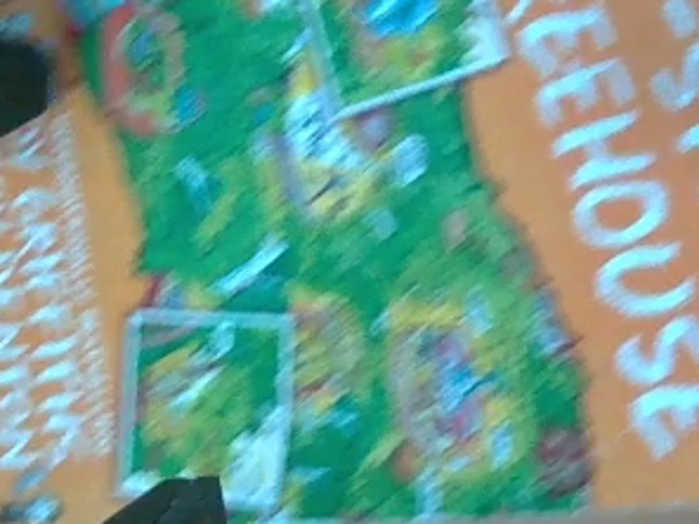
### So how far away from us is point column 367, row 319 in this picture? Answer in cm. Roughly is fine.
Roughly 19 cm.

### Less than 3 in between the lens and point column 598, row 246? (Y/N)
N

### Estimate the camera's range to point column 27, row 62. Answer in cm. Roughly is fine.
Roughly 21 cm.

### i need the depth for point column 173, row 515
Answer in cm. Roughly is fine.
Its depth is about 9 cm.

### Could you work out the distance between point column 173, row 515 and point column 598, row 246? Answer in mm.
Straight line: 106 mm.

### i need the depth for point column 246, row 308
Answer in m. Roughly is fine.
Maybe 0.20 m.

